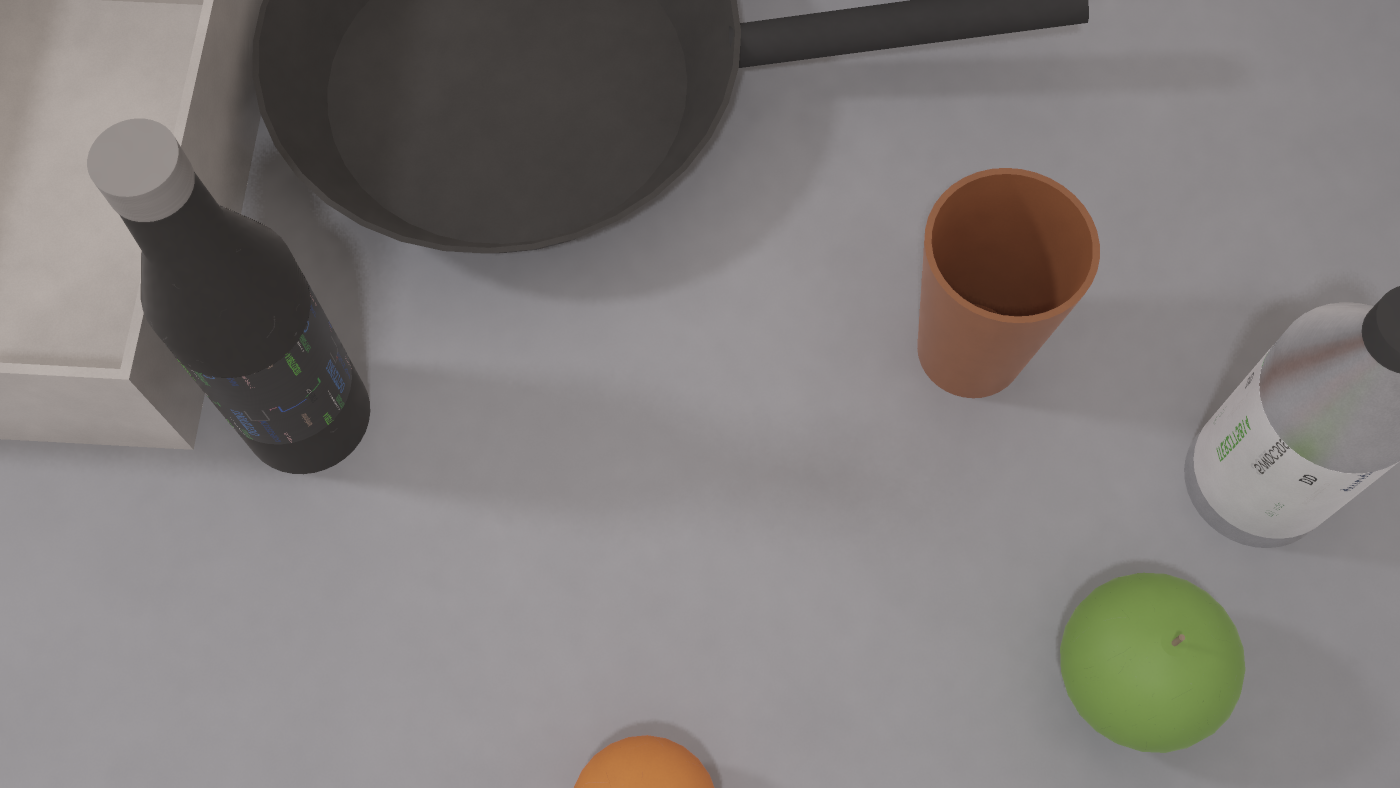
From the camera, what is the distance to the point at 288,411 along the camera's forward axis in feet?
2.07

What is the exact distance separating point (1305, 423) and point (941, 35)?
264 mm

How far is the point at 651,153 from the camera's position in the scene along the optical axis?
75.5cm

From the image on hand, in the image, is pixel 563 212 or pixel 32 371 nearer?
pixel 32 371

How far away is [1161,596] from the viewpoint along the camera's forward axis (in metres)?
0.61

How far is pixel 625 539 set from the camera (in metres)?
0.68

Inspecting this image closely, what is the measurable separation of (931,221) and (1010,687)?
20.7cm

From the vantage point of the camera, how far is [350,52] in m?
0.78

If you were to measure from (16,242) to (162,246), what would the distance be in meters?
0.27

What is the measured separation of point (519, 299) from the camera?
729mm

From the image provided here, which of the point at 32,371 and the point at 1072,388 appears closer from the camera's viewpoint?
the point at 32,371

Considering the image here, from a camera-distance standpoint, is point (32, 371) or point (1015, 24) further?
point (1015, 24)

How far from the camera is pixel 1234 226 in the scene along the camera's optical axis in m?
0.74

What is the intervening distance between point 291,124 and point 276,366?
186mm

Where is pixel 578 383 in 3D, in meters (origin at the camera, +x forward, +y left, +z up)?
(0.712, 0.058, 0.005)

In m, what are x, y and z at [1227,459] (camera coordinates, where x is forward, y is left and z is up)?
(0.639, -0.226, -0.028)

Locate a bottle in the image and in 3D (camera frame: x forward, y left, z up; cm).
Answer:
(232,305), at (55.4, 17.4, 3.3)

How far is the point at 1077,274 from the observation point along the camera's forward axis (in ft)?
2.08
